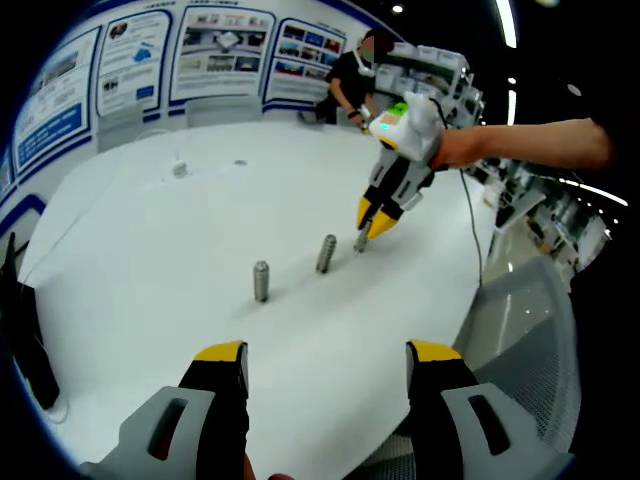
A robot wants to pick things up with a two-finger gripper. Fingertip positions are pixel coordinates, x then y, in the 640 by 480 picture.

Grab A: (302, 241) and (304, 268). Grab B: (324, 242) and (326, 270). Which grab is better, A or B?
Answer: B

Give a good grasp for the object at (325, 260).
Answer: [[314, 256], [336, 254]]

